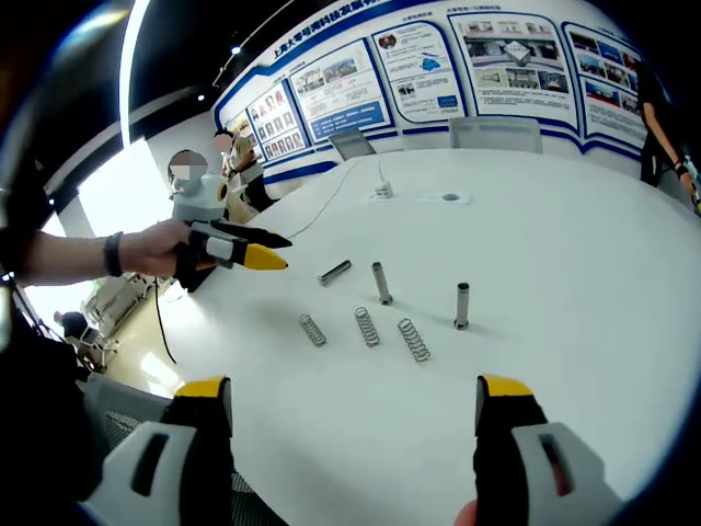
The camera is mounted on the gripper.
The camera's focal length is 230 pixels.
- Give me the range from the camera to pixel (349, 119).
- 217.7 cm
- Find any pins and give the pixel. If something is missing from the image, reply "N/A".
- (334, 272)
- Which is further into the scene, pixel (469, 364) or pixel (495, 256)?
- pixel (495, 256)
